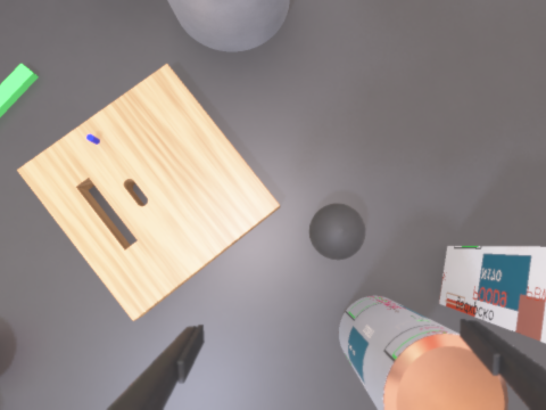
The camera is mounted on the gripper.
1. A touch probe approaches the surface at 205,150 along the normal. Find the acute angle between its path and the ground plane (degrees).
90 degrees
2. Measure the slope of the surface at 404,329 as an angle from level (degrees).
90 degrees
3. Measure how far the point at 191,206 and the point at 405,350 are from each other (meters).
0.17 meters
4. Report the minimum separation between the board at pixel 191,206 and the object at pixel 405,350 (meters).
0.09 meters
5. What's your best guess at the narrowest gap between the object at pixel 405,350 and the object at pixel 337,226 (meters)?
0.03 meters
